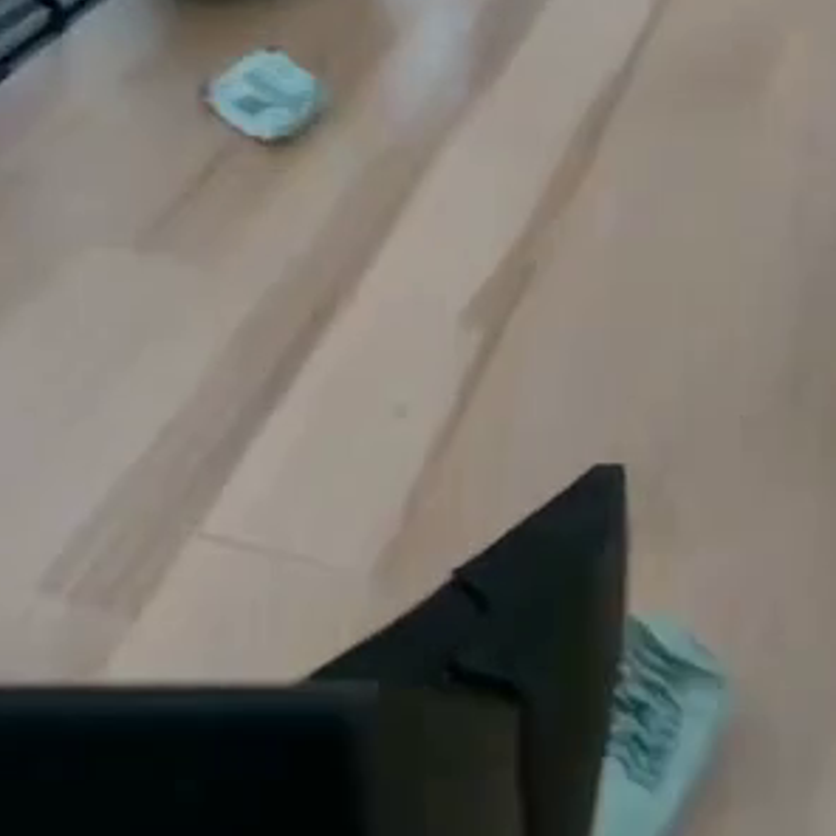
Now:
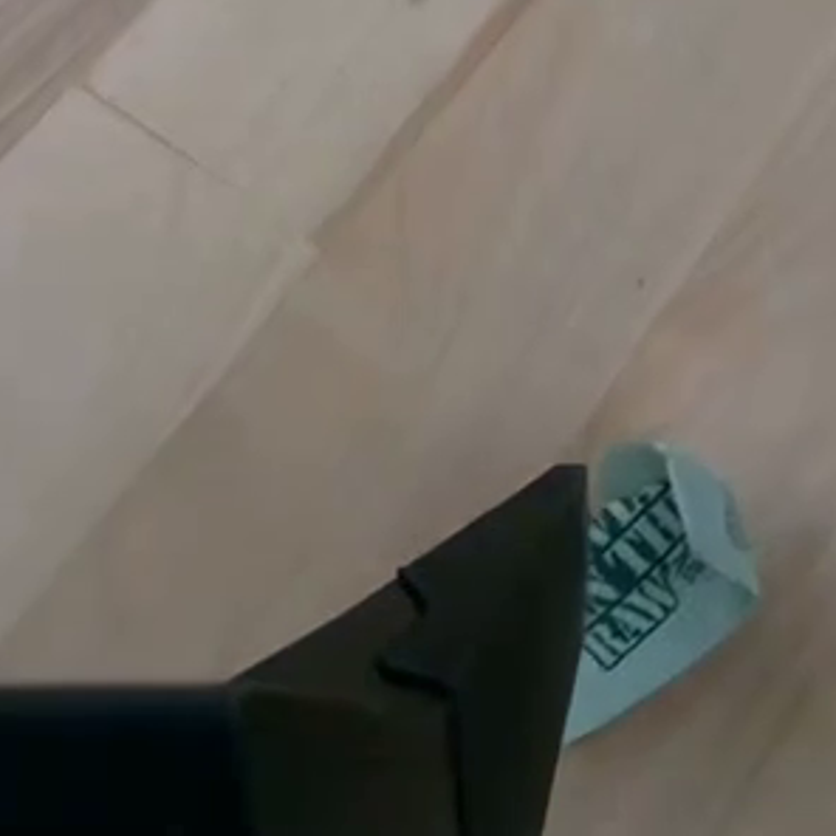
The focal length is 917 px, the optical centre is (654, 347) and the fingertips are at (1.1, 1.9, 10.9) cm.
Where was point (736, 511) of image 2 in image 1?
[703, 647]
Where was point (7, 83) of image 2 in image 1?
[149, 547]
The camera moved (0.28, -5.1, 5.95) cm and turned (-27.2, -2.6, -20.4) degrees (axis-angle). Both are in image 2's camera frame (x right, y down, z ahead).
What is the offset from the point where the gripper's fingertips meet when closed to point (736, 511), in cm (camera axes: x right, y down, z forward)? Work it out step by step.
Match in image 1: (703, 647)
Lens distortion: small
Without the rotation = (703, 647) rotated by (27.2, 2.6, 20.4) degrees = (714, 215)
Shift in y = 215 - 511 = -296 px
Pixels from centre = 215 - 347 = -132 px
Depth = (focal length · move down - pixels from centre · move ahead) / shift = (917 · (-5.1) - (-132) · 5.95) / (-296) = (-4676.7 - (-785.4)) / (-296) = -3891.3 / (-296) = 13.1 cm
Right of the camera = (x - centre x) · depth / focal length = (736 - 654) · 13.1 / 917 = 1.2 cm
Down from the camera = (y - centre y) · depth / focal length = (511 - 347) · 13.1 / 917 = 2.3 cm
From the fingertips = (right, down, depth) - fingertips = (1.2, 2.3, 13.1) - (1.1, 1.9, 10.9) = (0.1, 0.4, 2.2) cm
Would the fingertips close on that exact spot? no
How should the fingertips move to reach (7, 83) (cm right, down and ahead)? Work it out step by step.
Match in image 1: (149, 547)
Lens distortion: small
Without the rotation = (149, 547) rotated by (27.2, 2.6, 20.4) degrees = (216, -79)
Shift in x = 216 - 7 = 209 px
Pixels from centre = 216 - 654 = -438 px
Depth = (focal length · move right - pixels from centre · move ahead) / shift = (917 · 0.28 - (-438) · 5.95) / 209 = (256.76 - (-2606.1)) / 209 = 2862.86 / 209 = 13.7 cm
Right of the camera = (x - centre x) · depth / focal length = (7 - 654) · 13.7 / 917 = -9.7 cm
Down from the camera = (y - centre y) · depth / focal length = (83 - 347) · 13.7 / 917 = -3.9 cm
From the fingertips = (right, down, depth) - fingertips = (-9.7, -3.9, 13.7) - (1.1, 1.9, 10.9) = (-10.8, -5.8, 2.8) cm
Would the fingertips close on that exact spot? no
